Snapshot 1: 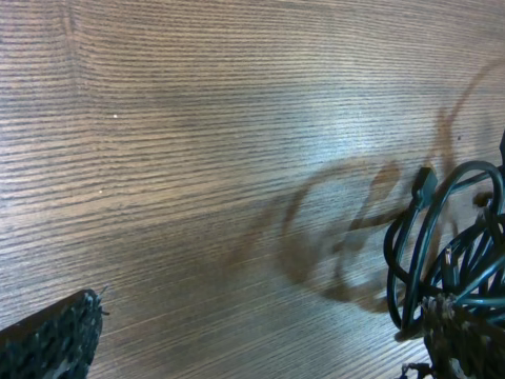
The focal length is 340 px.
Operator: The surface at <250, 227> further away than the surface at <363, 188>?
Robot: No.
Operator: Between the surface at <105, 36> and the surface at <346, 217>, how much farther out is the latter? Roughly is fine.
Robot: 71mm.
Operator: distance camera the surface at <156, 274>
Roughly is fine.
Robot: 165mm.
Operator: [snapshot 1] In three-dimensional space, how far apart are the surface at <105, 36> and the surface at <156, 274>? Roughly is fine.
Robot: 107mm.
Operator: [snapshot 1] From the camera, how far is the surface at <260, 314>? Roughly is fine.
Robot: 193mm.
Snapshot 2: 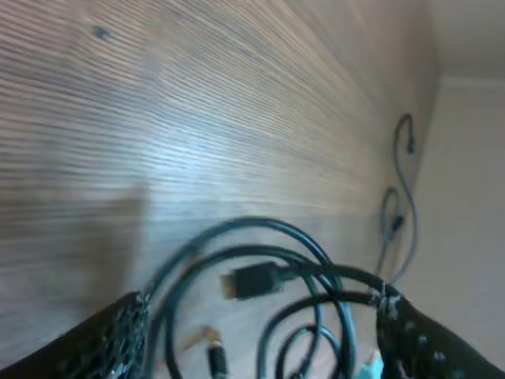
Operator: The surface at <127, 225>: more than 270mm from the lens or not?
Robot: No.
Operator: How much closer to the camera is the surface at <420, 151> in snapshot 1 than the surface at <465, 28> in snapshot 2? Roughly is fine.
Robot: 415mm.
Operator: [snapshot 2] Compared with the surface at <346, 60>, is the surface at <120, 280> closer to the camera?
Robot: Yes.
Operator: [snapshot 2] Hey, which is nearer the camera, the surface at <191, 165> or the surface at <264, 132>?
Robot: The surface at <191, 165>.
